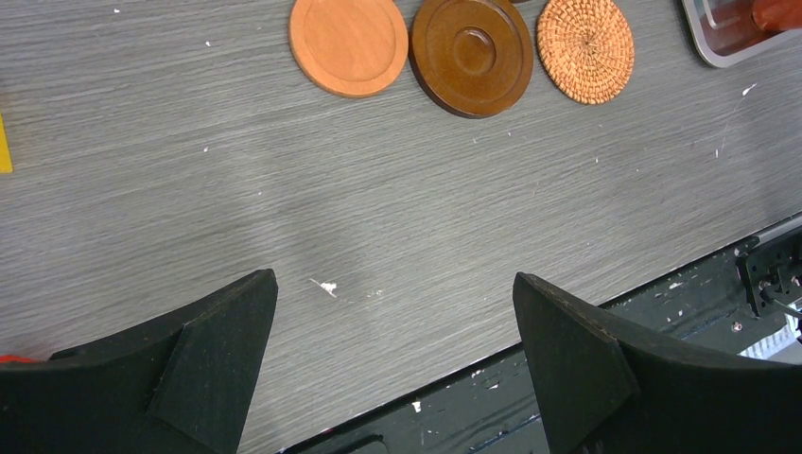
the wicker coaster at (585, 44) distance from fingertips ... 0.337 m
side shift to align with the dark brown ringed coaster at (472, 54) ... 0.063 m to the right
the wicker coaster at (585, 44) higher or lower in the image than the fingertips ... higher
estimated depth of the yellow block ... 0.240 m
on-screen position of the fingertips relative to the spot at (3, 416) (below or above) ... above
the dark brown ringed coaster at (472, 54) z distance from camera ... 0.334 m
